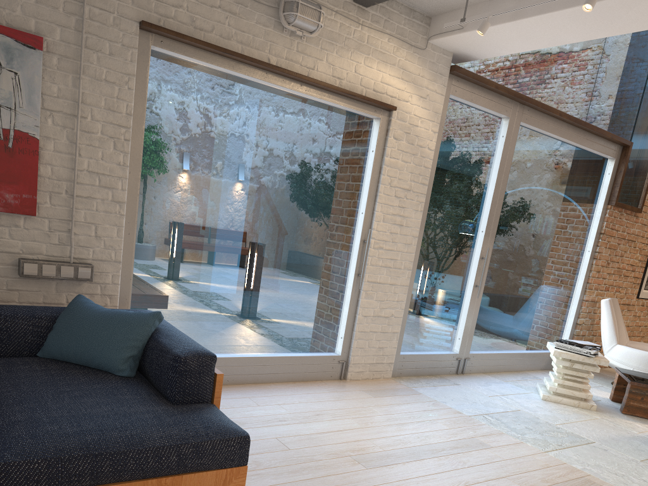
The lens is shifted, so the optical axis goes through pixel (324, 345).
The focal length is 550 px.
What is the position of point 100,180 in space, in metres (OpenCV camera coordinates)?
(-1.36, -1.01, 3.35)

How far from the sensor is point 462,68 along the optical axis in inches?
183

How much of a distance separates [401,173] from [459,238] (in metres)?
1.09

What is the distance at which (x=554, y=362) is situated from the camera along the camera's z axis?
5.33 meters

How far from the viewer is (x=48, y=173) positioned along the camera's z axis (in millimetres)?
3187

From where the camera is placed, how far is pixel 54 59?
120 inches

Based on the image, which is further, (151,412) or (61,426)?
(151,412)

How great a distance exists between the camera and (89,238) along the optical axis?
3.40m

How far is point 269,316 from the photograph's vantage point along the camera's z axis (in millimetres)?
4402

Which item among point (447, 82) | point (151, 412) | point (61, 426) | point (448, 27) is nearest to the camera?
point (61, 426)

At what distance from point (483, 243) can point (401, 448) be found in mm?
2775

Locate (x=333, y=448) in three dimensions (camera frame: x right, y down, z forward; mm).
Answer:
(56, 635, 3396)

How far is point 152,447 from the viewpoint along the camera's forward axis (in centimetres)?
219

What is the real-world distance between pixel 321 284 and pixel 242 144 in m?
1.28

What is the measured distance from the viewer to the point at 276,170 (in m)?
4.10

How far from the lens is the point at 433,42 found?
442cm

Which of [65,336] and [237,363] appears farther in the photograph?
[237,363]

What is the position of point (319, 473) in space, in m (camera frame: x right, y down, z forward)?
(-0.03, 0.70, 3.04)

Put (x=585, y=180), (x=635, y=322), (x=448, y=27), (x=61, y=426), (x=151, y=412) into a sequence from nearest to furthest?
(x=61, y=426)
(x=151, y=412)
(x=448, y=27)
(x=585, y=180)
(x=635, y=322)

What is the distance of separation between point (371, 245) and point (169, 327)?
2.18 meters

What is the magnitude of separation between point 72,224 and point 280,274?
1577mm

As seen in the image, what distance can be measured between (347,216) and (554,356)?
2535 mm

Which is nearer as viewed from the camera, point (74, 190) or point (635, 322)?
point (74, 190)
